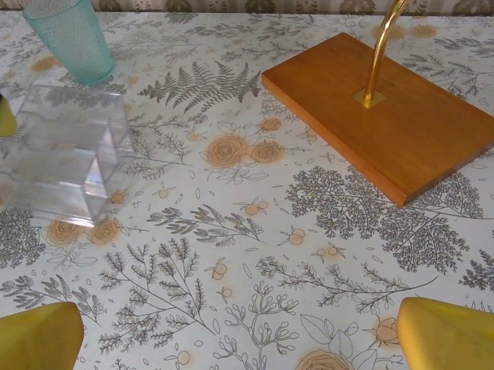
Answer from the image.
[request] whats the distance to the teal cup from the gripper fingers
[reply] ~15.9 inches
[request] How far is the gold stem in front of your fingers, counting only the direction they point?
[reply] ~8.9 inches
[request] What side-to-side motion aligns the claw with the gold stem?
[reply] 4.8 inches to the right
